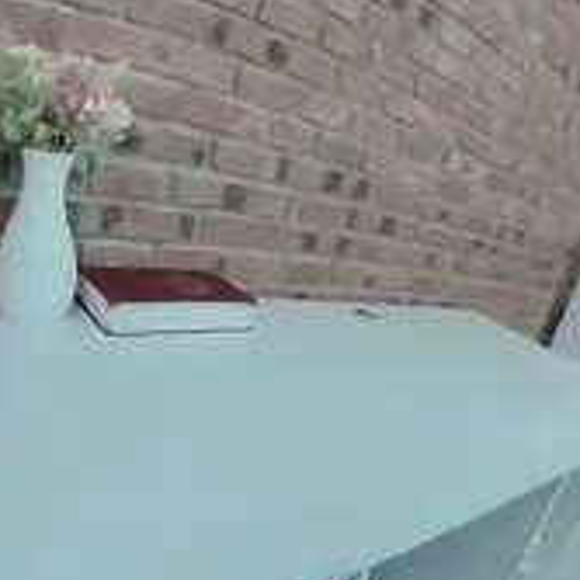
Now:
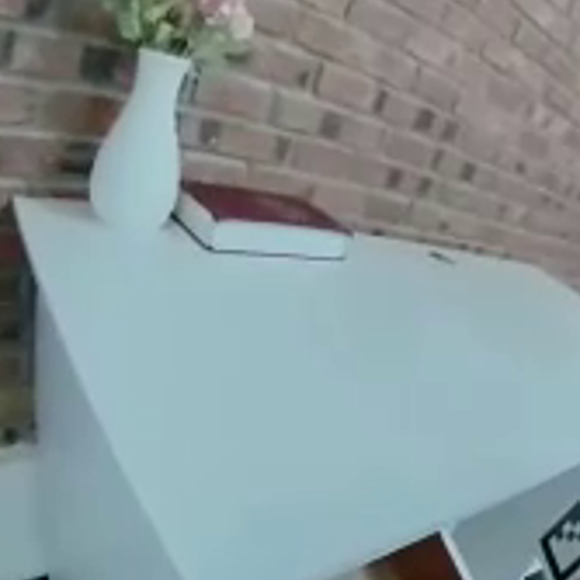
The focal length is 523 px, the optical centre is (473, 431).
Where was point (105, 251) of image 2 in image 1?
[9, 345]
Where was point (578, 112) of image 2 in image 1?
[497, 155]
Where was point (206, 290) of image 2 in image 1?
[110, 372]
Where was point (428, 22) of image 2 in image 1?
[322, 86]
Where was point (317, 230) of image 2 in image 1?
[220, 304]
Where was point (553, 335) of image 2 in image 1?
[488, 378]
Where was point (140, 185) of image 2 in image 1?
[39, 278]
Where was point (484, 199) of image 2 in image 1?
[409, 251]
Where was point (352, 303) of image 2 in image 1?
[250, 373]
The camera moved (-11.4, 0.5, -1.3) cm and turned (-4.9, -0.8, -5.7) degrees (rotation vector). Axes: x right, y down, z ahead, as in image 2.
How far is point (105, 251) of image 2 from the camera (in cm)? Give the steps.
Same point in image 1: (9, 345)
Lens distortion: too large to triangulate
Depth by eye ≈ 48.8 cm
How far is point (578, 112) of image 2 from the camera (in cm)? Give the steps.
Same point in image 1: (497, 155)
Lens distortion: too large to triangulate
Depth by eye ≈ 122.8 cm
